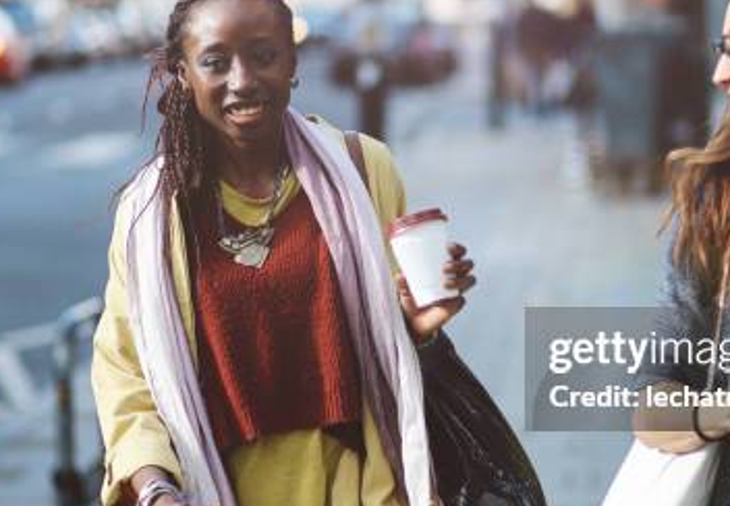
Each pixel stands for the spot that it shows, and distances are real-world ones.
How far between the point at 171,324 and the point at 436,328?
1.21 ft

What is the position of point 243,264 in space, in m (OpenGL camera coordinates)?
(-0.17, -0.02, -3.29)

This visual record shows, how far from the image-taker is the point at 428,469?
328 centimetres

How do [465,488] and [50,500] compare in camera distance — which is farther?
[50,500]

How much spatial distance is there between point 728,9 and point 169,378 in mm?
931

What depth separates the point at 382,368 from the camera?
10.8 feet

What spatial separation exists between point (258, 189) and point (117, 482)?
1.53 ft

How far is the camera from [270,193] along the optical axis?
334 cm

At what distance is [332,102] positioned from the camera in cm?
3768

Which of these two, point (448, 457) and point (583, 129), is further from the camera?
point (583, 129)

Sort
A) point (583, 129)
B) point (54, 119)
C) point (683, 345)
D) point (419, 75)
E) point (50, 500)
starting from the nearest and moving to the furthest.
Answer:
point (683, 345)
point (50, 500)
point (583, 129)
point (54, 119)
point (419, 75)

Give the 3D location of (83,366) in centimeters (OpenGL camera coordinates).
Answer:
(-141, -57, -1176)

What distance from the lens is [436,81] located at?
46783mm

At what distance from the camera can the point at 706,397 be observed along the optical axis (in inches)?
123

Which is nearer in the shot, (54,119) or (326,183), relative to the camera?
(326,183)

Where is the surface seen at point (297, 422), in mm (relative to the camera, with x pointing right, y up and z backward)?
(-94, -237, -3283)

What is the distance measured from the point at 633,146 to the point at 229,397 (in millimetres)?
16456

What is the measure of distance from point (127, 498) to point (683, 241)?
2.79 ft

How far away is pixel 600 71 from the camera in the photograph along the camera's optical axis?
19.6 m

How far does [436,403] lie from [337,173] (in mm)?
362

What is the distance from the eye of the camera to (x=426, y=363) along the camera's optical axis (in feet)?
11.1

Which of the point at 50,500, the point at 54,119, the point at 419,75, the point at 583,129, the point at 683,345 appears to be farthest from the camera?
the point at 419,75

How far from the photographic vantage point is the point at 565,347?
3.43 meters
